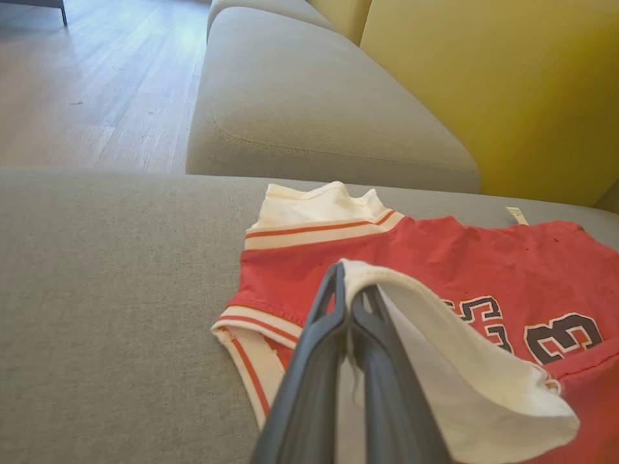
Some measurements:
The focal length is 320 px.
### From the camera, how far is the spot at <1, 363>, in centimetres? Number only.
17.4

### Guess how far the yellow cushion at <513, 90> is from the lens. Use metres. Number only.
0.602

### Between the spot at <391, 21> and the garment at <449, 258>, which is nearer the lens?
garment at <449, 258>

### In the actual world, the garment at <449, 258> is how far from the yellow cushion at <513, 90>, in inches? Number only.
21.7

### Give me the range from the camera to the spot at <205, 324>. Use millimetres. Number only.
207

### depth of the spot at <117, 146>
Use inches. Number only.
39.5

